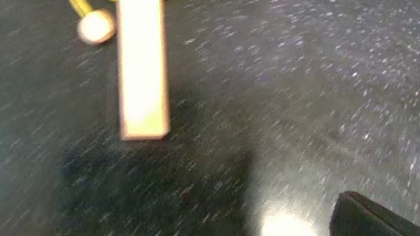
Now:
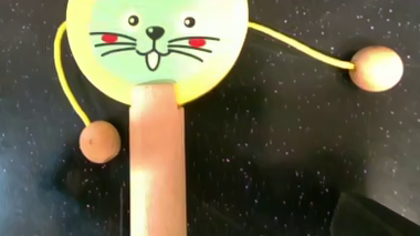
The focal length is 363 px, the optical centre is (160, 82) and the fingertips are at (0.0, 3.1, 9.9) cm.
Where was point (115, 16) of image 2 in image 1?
out of view
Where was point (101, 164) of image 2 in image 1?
[94, 50]
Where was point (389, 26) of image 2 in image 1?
out of view
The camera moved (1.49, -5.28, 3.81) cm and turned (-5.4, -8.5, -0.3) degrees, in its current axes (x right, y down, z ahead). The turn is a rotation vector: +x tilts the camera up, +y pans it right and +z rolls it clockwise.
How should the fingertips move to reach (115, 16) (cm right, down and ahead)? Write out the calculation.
In image 1: out of view, so can't triangulate
Estimated depth ≈ 9.0 cm
Right of the camera = (x - centre x) * depth / focal length = (115 - 160) * 9.0 / 363 = -1.1 cm
Down from the camera = (y - centre y) * depth / focal length = (16 - 82) * 9.0 / 363 = -1.6 cm
From the fingertips = (right, down, depth) - fingertips = (-1.1, -1.6, 9.0) - (0.0, 3.1, 9.9) = (-1.1, -4.7, -0.9) cm
Between the fingers? no
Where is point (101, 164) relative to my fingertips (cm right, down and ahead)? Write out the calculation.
In image 1: (94, 50)
Lens distortion: small
With the camera's turn undone = (94, 50) rotated by (5.4, 8.5, 0.3) degrees = (148, 16)
Shift in y = 16 - 164 = -148 px
Pixels from centre = 16 - 82 = -66 px
Depth = (focal length * move down - pixels from centre * move ahead) / shift = (363 * (-5.28) - (-66) * 3.81) / (-148) = (-1916.64 - (-251.46)) / (-148) = -1665.18 / (-148) = 11.3 cm
Right of the camera = (x - centre x) * depth / focal length = (101 - 160) * 11.3 / 363 = -1.8 cm
Down from the camera = (y - centre y) * depth / focal length = (164 - 82) * 11.3 / 363 = 2.6 cm
From the fingertips = (right, down, depth) - fingertips = (-1.8, 2.6, 11.3) - (0.0, 3.1, 9.9) = (-1.8, -0.5, 1.4) cm
Between the fingers? maybe
